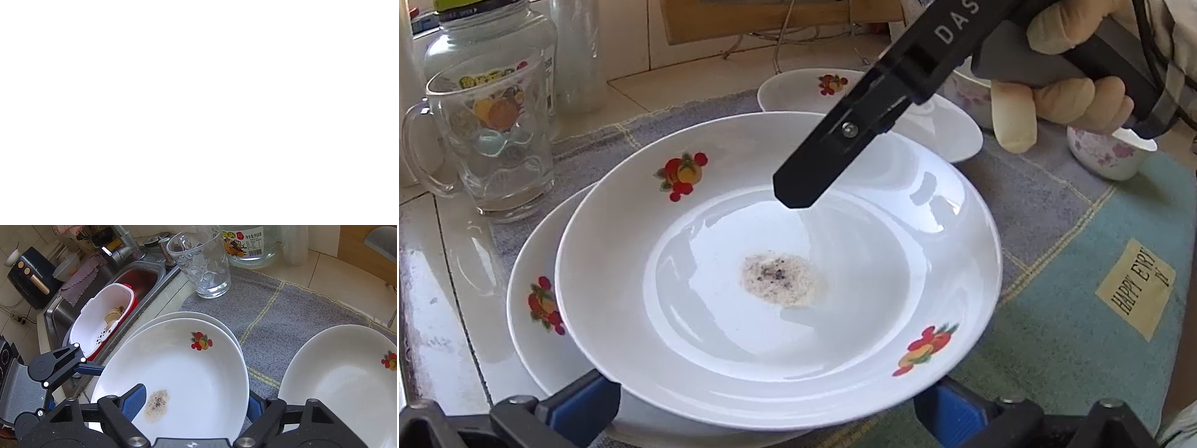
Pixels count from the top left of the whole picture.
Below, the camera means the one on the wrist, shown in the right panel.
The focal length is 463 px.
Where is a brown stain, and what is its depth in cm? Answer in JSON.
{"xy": [773, 291], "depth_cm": 18.8}
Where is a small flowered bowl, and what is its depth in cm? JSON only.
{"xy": [1107, 156], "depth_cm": 34.8}
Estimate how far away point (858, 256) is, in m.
0.198
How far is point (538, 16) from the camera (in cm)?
30.9
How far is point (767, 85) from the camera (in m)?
0.358
